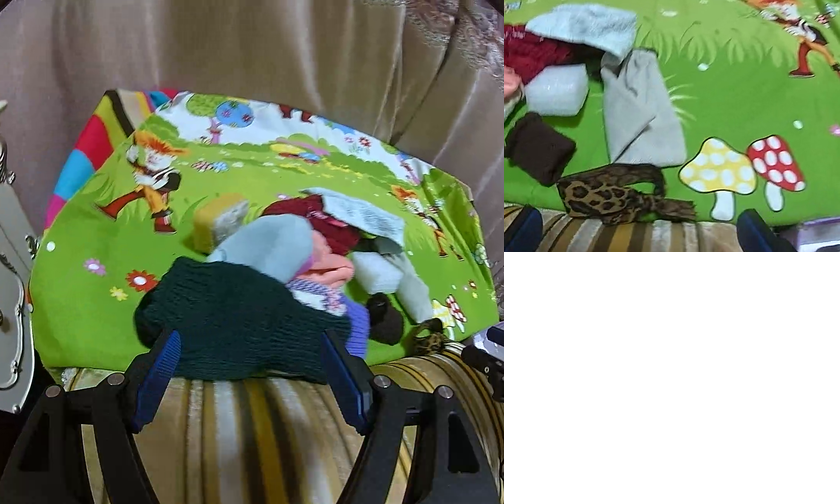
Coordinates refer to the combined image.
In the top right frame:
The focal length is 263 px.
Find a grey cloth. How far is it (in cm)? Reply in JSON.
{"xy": [640, 112], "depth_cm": 21.2}
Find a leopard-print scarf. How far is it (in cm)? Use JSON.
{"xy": [606, 195], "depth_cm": 16.4}
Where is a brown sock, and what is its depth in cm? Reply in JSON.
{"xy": [541, 148], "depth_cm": 19.6}
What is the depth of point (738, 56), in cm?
28.8
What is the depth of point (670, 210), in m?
0.177
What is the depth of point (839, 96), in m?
0.252
